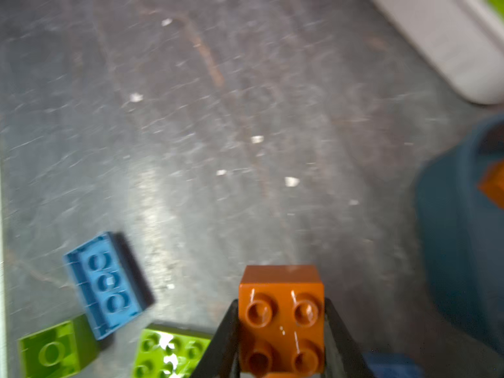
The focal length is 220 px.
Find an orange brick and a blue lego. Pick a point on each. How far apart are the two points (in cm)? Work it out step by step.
Orange brick: pixel (280, 292), depth ≈ 7.7 cm
Blue lego: pixel (109, 295), depth ≈ 16.0 cm
Difference in the image plane ≈ 12.9 cm
Depth difference = 16.0 - 7.7 = 8.3 cm
Total distance = √(difference in the image plane² + depth difference²) = √(12.9² + 8.3²) = 15.3 cm
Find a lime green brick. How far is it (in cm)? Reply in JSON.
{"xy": [57, 350], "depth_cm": 14.5}
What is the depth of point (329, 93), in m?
0.216
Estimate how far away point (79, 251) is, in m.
0.168
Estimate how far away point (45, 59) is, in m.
0.200
